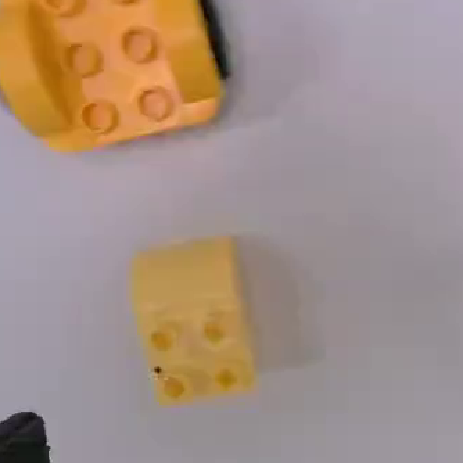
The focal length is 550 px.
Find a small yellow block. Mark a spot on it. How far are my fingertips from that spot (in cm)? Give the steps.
Where the fingertips would meet: pixel (309, 441), depth: about 9.5 cm
Small yellow block: pixel (196, 320), depth: about 16.0 cm
Forward = object depth - fingertip depth = 16.0 - 9.5 = 6.5 cm
Right of the fingertips: about -3.3 cm
Down from the fingertips: about -1.2 cm
Total distance = sqrt(forward^2 + right^2 + down^2) = sqrt(6.5^2 + (-3.3)^2 + (-1.2)^2) = 7.4 cm
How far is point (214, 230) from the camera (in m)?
0.18
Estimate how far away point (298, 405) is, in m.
0.20
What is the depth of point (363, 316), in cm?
19.1
